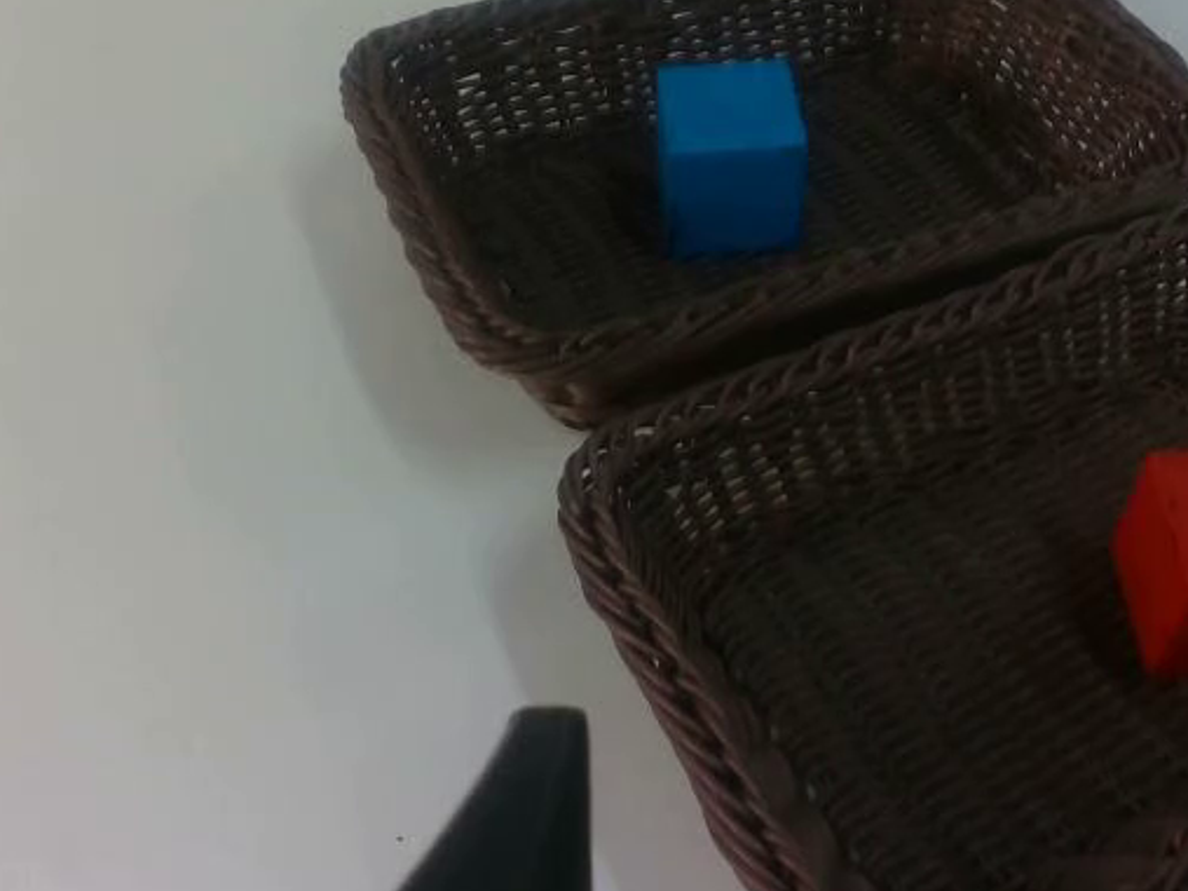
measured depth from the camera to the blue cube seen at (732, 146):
20 inches
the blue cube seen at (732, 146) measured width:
2 inches
